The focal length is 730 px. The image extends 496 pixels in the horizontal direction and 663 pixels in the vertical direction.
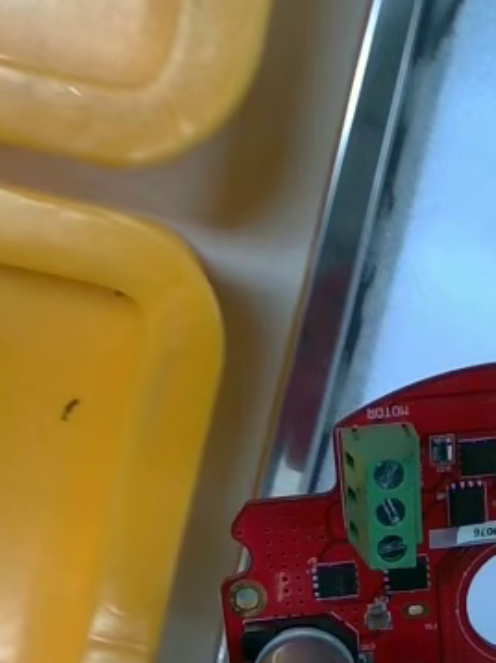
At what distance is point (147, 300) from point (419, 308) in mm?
95

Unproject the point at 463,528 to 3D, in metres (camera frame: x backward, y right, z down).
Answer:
(-0.109, 0.033, 0.030)

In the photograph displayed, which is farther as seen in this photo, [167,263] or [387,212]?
[387,212]

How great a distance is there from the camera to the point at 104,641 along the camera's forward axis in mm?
209

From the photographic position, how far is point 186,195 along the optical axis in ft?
0.686

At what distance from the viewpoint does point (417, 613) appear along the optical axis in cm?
11.1

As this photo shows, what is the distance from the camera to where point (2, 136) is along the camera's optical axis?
14.0cm

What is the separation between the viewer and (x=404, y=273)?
0.687ft

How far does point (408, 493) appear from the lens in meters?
0.101

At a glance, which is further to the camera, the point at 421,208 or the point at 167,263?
the point at 421,208

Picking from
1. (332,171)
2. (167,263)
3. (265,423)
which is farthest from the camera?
(265,423)

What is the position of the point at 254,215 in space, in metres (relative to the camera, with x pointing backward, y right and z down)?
(-0.210, 0.002, -0.033)

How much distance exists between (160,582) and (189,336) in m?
0.087

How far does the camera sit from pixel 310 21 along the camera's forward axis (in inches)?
7.86

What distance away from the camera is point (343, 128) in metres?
0.176

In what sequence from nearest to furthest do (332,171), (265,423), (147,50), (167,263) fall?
1. (167,263)
2. (332,171)
3. (147,50)
4. (265,423)

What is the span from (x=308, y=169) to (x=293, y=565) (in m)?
0.127

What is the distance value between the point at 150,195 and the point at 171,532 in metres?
0.093

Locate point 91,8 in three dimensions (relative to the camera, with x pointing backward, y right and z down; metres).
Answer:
(-0.198, -0.041, -0.086)

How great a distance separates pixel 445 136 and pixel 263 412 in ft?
0.315

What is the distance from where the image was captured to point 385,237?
20.7 cm

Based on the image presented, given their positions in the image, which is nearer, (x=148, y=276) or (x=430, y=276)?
(x=148, y=276)

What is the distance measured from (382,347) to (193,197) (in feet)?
0.229
